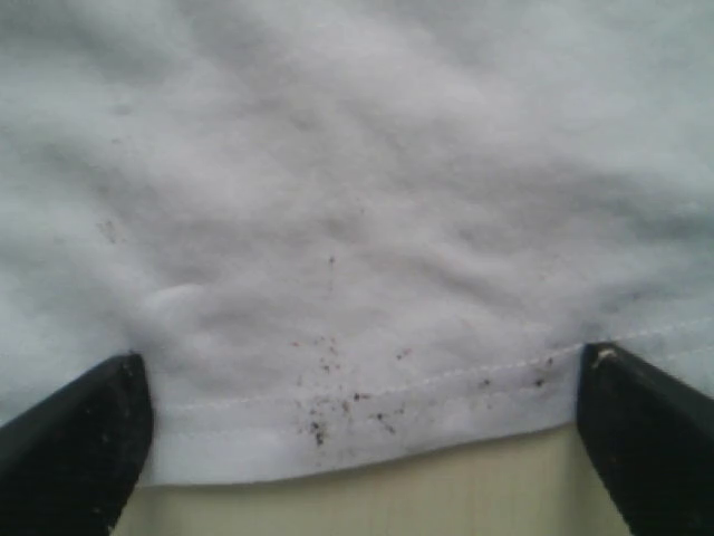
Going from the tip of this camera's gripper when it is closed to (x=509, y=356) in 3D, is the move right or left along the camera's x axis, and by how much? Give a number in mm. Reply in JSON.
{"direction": "right", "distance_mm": 32}

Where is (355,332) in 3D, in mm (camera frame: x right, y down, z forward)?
(0, 19, 120)

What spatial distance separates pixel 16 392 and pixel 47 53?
0.071 m

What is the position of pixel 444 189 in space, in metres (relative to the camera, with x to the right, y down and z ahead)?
(0.018, -0.011, 0.112)

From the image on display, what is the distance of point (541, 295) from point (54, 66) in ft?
0.350

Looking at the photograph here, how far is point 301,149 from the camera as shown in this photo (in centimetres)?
10.9

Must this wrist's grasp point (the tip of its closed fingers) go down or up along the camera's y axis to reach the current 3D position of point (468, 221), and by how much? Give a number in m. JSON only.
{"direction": "up", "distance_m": 0.036}

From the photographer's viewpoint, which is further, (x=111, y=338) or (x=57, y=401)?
(x=111, y=338)

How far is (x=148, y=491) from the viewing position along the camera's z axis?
0.129 m

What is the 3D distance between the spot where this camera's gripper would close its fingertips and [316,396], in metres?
0.011

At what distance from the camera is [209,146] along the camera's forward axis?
0.355ft

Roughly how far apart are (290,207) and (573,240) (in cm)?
5.9

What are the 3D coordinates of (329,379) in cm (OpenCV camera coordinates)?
(-0.6, 3.0, 12.3)

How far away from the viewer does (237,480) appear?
12.5cm

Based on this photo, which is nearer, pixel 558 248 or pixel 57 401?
pixel 57 401

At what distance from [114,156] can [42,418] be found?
4.9cm

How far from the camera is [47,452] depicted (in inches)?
3.32

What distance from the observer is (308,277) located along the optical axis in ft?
0.382

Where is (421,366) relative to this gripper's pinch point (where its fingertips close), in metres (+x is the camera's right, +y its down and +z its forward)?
(0.013, -0.004, 0.002)

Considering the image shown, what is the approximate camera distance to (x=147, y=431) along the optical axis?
11.9 cm

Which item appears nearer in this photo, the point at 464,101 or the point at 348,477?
the point at 464,101

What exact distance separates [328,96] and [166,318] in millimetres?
58

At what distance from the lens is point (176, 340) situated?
119 millimetres

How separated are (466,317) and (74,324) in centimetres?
8.4

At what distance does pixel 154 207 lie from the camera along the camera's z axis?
11.1 cm
